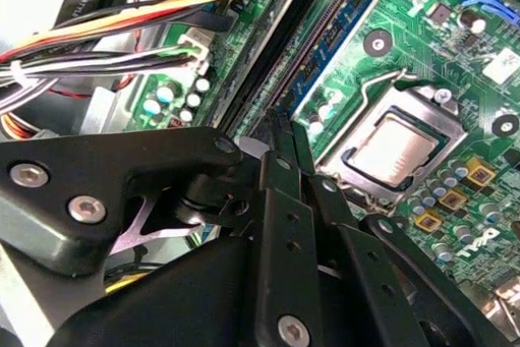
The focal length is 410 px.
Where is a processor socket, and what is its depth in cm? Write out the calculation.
Position in the image: (389, 147)
Edges: (352, 186), (433, 102)
Apparent size = √((433 - 352)² + (186 - 102)²) = 117 px
Actual size ≈ 5.6 cm
Depth = focal length · actual size / apparent size = 410 · 5.6 / 117 = 19.6 cm
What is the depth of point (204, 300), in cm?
7.3
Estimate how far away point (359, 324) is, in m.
0.082
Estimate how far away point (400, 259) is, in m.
0.112
